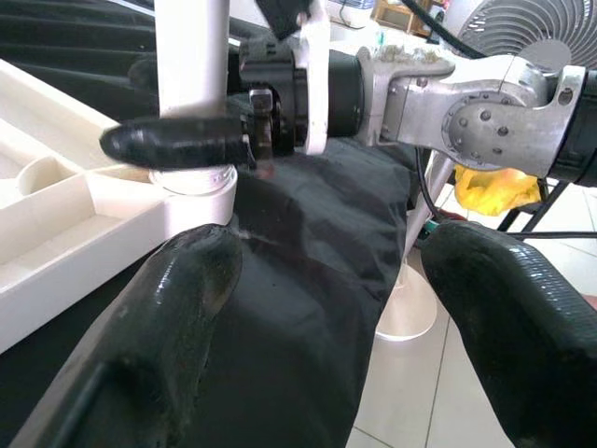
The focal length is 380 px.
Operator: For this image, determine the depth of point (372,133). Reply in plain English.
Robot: Roughly 216 mm from the viewpoint.
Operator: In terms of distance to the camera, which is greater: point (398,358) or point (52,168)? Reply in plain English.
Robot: Point (398,358) is deeper.
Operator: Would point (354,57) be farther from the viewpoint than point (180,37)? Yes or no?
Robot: Yes.
